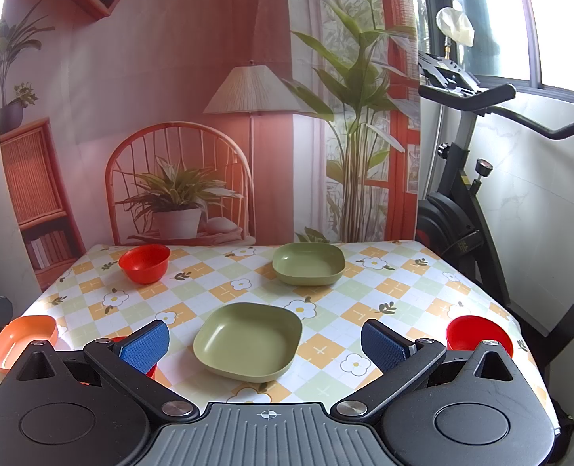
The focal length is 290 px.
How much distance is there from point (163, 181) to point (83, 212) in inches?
10.76

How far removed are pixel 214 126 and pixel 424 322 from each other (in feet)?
2.123

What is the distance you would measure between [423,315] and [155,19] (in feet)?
2.919

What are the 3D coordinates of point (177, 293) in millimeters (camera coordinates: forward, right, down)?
(549, -215, 117)

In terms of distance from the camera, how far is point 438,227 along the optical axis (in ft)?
2.972

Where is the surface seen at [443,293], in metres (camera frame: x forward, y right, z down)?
(0.533, 0.318, 0.116)

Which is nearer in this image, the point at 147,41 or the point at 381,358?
the point at 381,358

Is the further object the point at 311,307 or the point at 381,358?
the point at 311,307

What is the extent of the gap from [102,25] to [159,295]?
2.316 feet

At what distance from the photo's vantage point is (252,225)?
859mm

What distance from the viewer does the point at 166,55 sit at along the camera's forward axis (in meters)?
0.598

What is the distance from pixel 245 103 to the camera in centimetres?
69.7

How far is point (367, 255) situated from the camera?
688 mm

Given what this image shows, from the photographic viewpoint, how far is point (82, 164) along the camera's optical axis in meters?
0.659

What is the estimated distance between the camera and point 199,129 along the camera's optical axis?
70.3 centimetres

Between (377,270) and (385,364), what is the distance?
53.9 cm

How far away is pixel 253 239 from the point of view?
875mm

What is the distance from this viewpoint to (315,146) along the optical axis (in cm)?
78.5

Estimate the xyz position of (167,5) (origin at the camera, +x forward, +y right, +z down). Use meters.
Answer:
(0.538, -0.283, -0.585)

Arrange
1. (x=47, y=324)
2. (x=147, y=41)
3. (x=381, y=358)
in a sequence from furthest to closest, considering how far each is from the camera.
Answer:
(x=147, y=41) → (x=47, y=324) → (x=381, y=358)

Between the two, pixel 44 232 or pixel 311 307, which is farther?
pixel 44 232

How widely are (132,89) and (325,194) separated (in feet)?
1.978

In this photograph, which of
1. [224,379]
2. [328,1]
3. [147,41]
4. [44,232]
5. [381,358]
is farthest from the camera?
[44,232]
